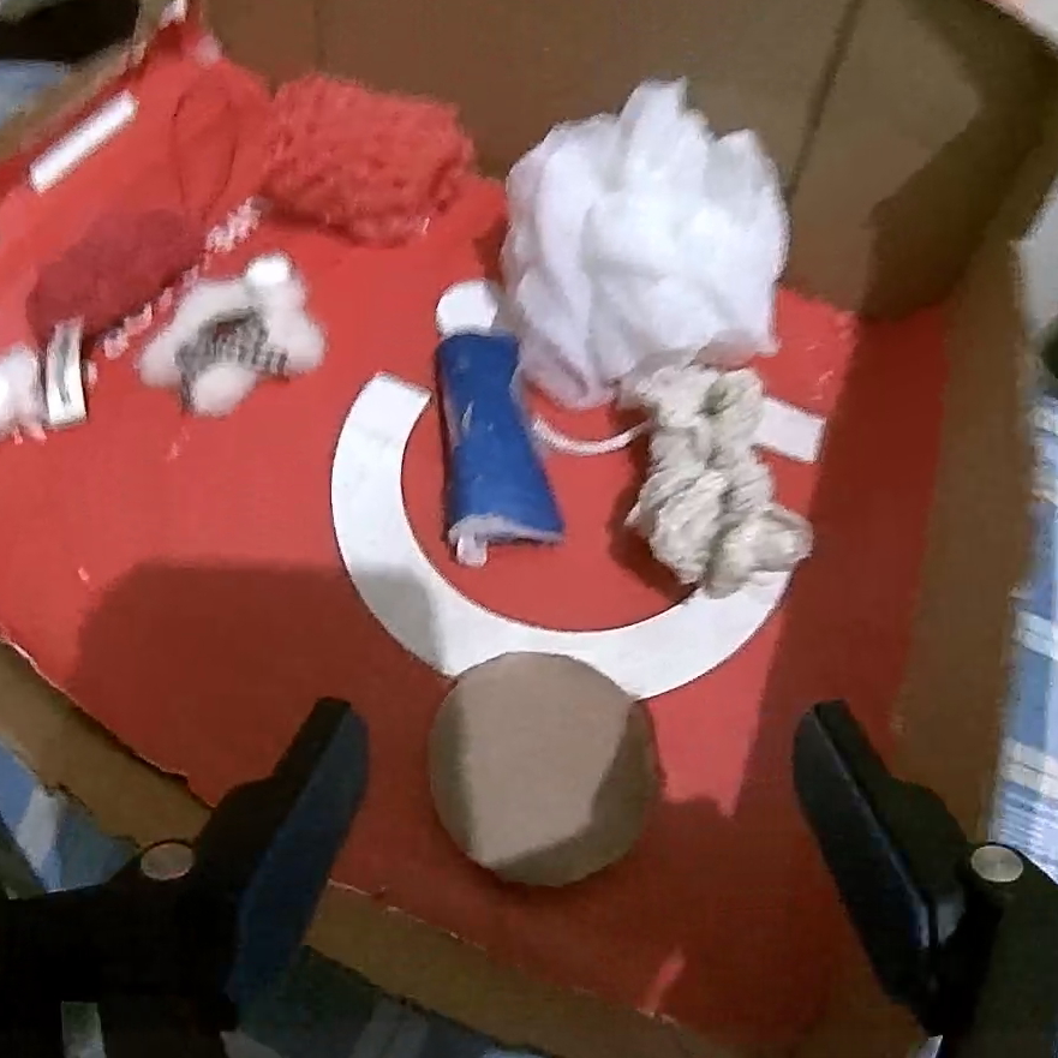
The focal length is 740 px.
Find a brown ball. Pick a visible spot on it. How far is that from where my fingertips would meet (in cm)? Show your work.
Where the fingertips would meet: at (582, 724), depth ≈ 12.9 cm
Brown ball: at (543, 767), depth ≈ 15.8 cm
Ahead = object depth - fingertip depth = 15.8 - 12.9 = 2.9 cm
Right of the fingertips ≈ -0.8 cm
Down from the fingertips ≈ 1.9 cm
Total distance = √(ahead² + right² + down²) = √(2.9² + (-0.8)² + 1.9²) = 3.6 cm
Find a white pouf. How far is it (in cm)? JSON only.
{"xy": [644, 235], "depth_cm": 19.8}
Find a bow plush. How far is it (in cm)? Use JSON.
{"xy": [233, 338], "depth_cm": 20.7}
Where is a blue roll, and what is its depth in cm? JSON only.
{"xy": [492, 448], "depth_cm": 19.5}
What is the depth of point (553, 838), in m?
0.15
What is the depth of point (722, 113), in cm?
22.9
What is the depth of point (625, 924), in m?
0.15
